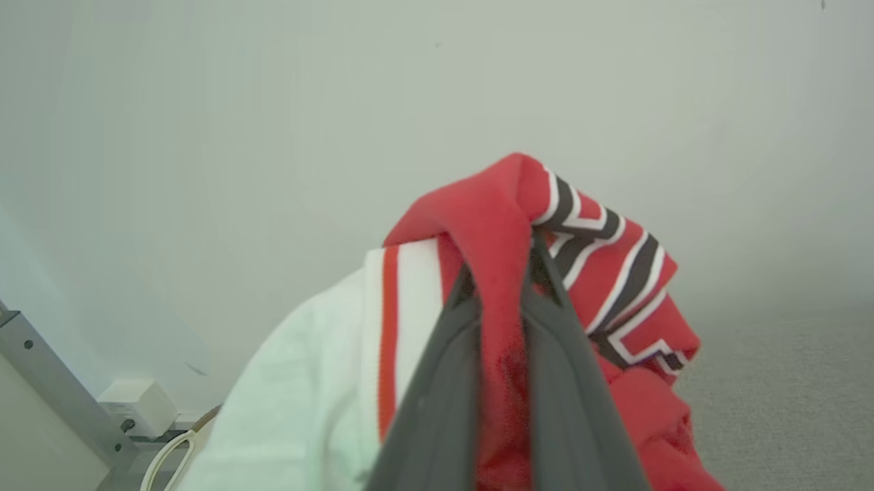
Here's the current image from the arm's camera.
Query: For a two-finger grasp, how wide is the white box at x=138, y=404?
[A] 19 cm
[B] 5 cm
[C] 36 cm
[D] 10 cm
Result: D
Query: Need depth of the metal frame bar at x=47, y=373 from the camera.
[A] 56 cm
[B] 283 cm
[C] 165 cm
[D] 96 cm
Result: A
